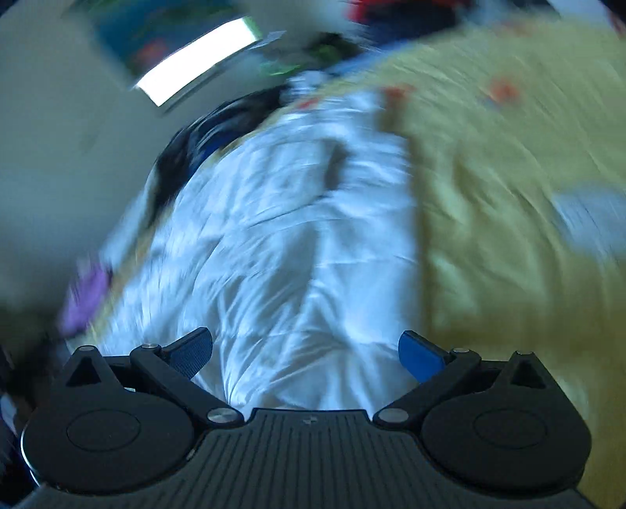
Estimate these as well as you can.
Prompt: Range to point 154,61, in feet? No need to be exact.
Response: 5ft

